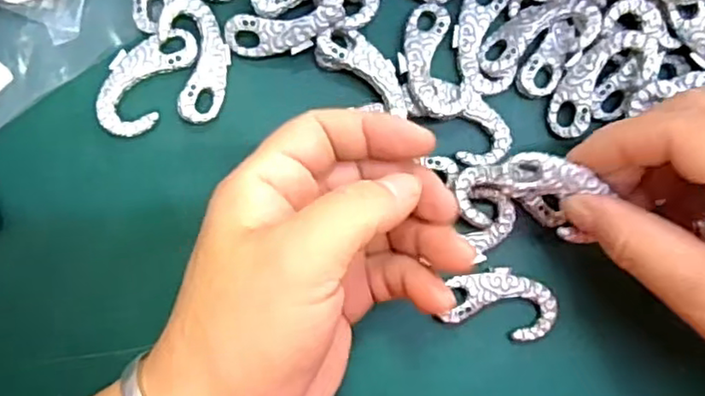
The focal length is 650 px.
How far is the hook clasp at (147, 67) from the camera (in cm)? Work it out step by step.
Endpoints: (177, 27), (112, 135)
Physical span: about 5.1 cm
Span in the image = sqrt((177 - 112)^2 + (135 - 27)^2) = 126 px
Distance = focal length * physical span / span in the image = 650 * 5.1 / 126 = 26.3 cm
